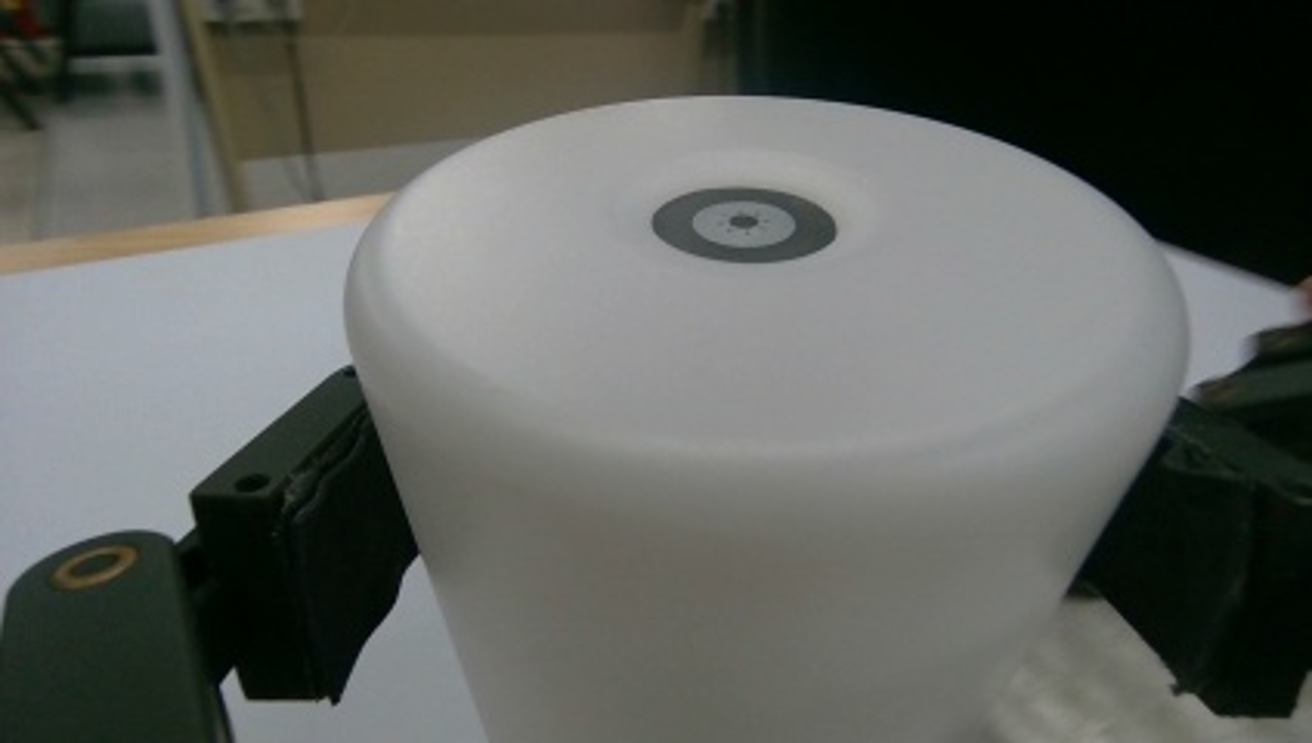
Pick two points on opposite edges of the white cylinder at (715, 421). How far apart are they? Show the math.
Real span ≈ 6.3 cm
Opposite edges: (379, 421), (1161, 421)
Span in pixels = 1161 - 379 = 782 px
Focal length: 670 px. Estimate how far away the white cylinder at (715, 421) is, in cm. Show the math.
Distance from the camera = focal length · real span / span in pixels = 670 · 6.3 / 782 = 5.4 cm
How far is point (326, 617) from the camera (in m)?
0.071
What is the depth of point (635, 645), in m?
0.055
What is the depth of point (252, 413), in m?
0.241
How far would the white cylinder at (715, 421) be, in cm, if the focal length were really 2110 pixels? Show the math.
Distance from the camera = focal length · real span / span in pixels = 2110 · 6.3 / 782 = 17.0 cm
